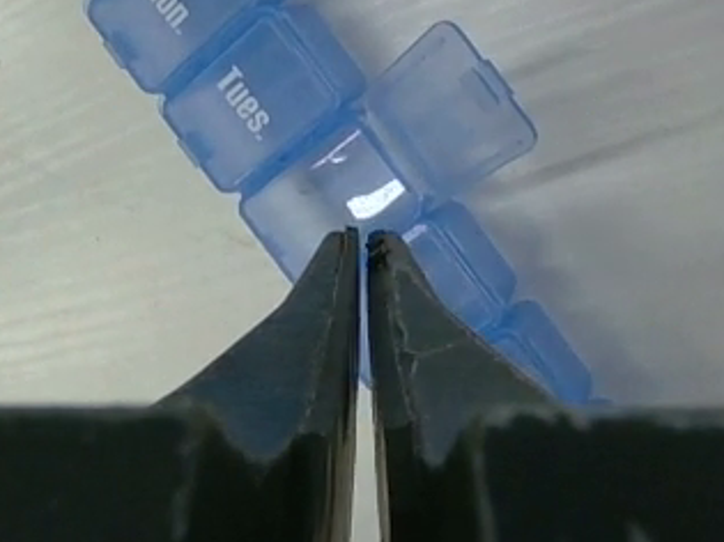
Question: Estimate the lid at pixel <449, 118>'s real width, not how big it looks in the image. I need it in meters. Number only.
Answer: 0.027

